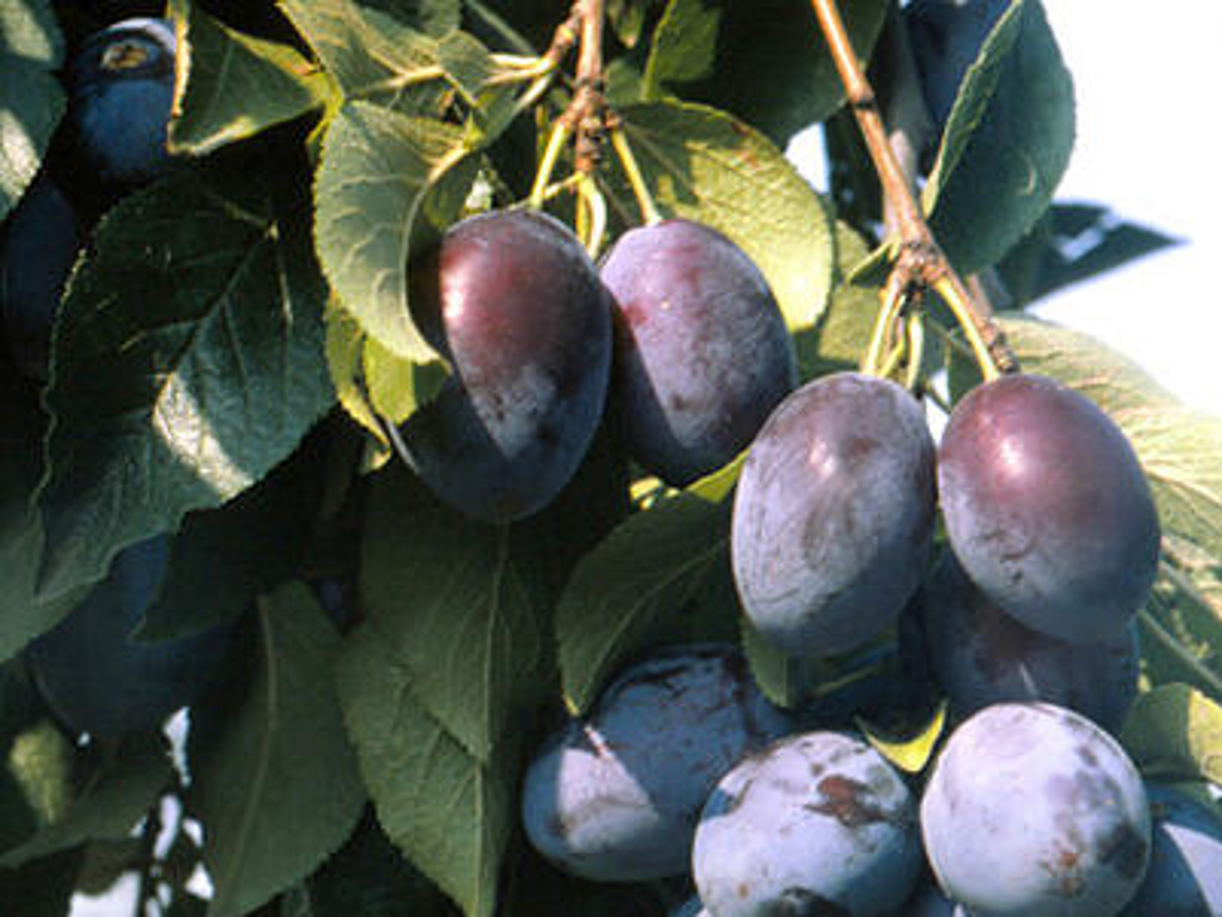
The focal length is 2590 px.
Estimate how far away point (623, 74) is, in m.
0.475
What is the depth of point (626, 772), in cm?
40.3
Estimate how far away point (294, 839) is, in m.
0.430
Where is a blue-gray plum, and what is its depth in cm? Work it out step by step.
Pixel: (510, 364)
Endpoints: (495, 522), (522, 208)
Size in pixels = sqrt((522 - 495)^2 + (522 - 208)^2) = 315 px
Real size ≈ 4.6 cm
Depth = focal length * real size / size in pixels = 2590 * 4.6 / 315 = 37.8 cm
